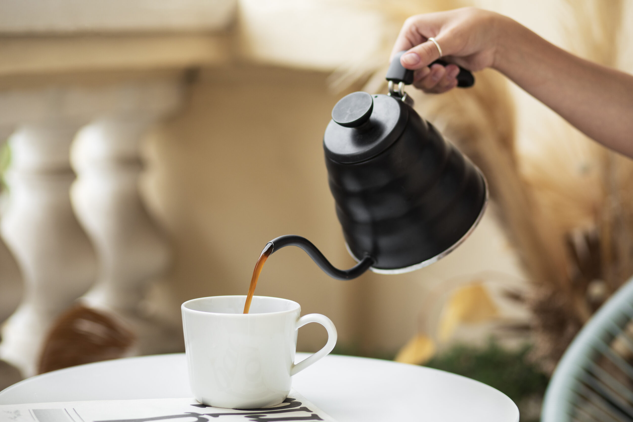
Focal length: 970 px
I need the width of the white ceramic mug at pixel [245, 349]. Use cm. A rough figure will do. 10 cm.
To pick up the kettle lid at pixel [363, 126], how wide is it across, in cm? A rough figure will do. 8 cm.
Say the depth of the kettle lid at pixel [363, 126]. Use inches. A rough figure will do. 34 in.
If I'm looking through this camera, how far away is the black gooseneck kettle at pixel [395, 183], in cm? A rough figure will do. 86 cm.
